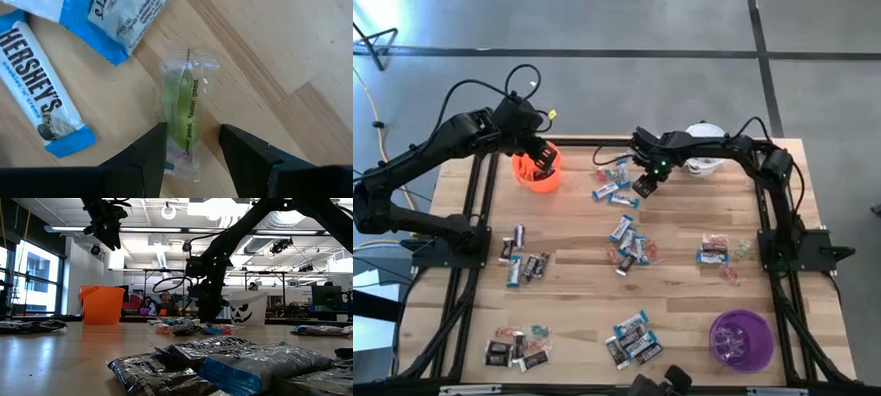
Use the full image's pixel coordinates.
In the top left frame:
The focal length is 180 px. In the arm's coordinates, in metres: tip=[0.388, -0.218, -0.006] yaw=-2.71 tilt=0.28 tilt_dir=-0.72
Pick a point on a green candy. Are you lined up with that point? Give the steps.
Green candy: at (182, 118)
Going straight down, the gripper lands at: (197, 129)
Error right in the picture: about -0.009 m
Error up in the picture: about 0.007 m
Picture right, in the arm's axes = (cos(yaw), sin(yaw)) = (cos(-2.71), sin(-2.71)) = (-0.908, -0.418)
Picture up, in the arm's axes = (-sin(yaw), cos(yaw)) = (0.418, -0.908)
Move = error right * picture right + error up * picture up = -0.009 * (-0.908, -0.418) + 0.007 * (0.418, -0.908) = (0.011, -0.003) m
Goal = tip + move = (0.388, -0.218) + (0.011, -0.003) = (0.399, -0.221) m
Distance to move = sqrt(0.011^2 + (-0.003)^2) = 0.011 m
Lined up (within 0.02 m)? 0.011 < 0.02, so yes
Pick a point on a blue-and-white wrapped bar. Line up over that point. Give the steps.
Blue-and-white wrapped bar: at (119, 19)
Going straight down, the gripper lands at: (197, 129)
Error right in the picture: about -0.039 m
Error up in the picture: about 0.060 m
Picture right, in the arm's axes = (cos(yaw), sin(yaw)) = (cos(-2.71), sin(-2.71)) = (-0.908, -0.418)
Picture up, in the arm's axes = (-sin(yaw), cos(yaw)) = (0.418, -0.908)
Move = error right * picture right + error up * picture up = -0.039 * (-0.908, -0.418) + 0.060 * (0.418, -0.908) = (0.060, -0.038) m
Goal = tip + move = (0.388, -0.218) + (0.060, -0.038) = (0.448, -0.256) m
Distance to move = sqrt(0.060^2 + (-0.038)^2) = 0.071 m
Lined up already (within 0.02 m)? 0.071 >= 0.02, so no
